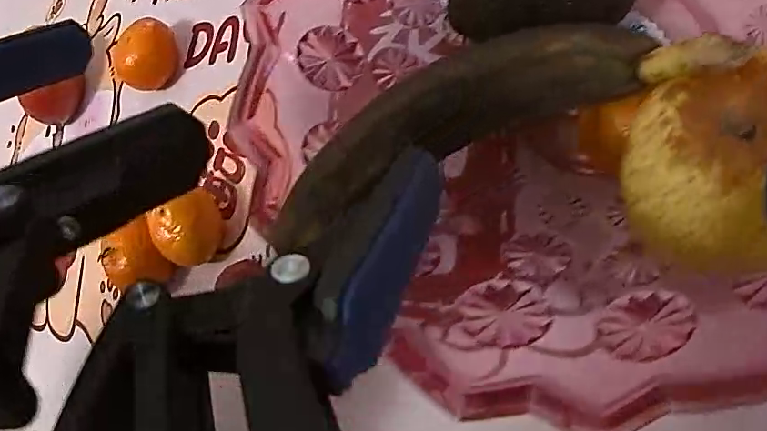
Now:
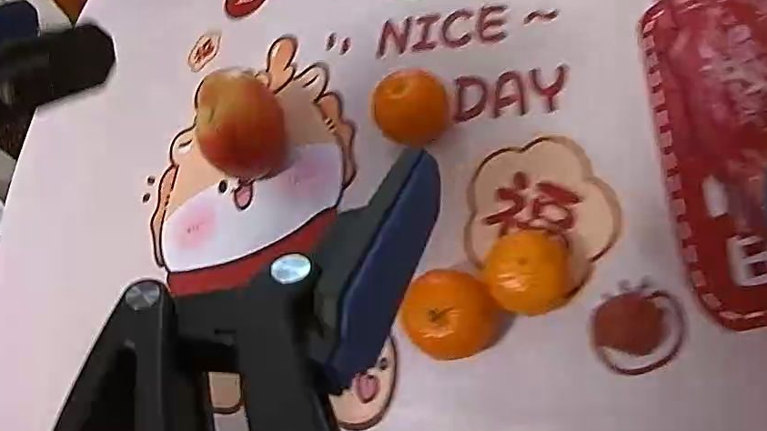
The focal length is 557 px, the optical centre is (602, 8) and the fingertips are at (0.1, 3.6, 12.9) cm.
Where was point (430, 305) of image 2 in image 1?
[109, 242]
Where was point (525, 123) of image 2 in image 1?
[230, 70]
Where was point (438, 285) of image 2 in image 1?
[128, 226]
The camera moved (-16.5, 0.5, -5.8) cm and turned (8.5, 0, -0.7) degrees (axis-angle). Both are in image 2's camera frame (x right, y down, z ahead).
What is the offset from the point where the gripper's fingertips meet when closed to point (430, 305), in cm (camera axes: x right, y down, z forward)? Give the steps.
Same point in image 1: (109, 242)
Lens distortion: too large to triangulate
Depth by eye ≈ 21.1 cm
Right of the camera ≈ -7.5 cm
Down from the camera ≈ 13.0 cm
Offset = (right, down, depth) - fingertips = (-7.5, 13.0, 21.1) - (0.1, 3.6, 12.9) = (-7.6, 9.4, 8.2) cm
Would closing now pinch that exact spot? no
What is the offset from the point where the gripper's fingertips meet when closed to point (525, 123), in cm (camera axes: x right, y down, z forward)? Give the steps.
Same point in image 1: (230, 70)
Lens distortion: too large to triangulate
Depth by eye ≈ 31.0 cm
Right of the camera ≈ -4.4 cm
Down from the camera ≈ 6.5 cm
Offset = (right, down, depth) - fingertips = (-4.4, 6.5, 31.0) - (0.1, 3.6, 12.9) = (-4.5, 2.9, 18.1) cm
Would closing now pinch that exact spot? no
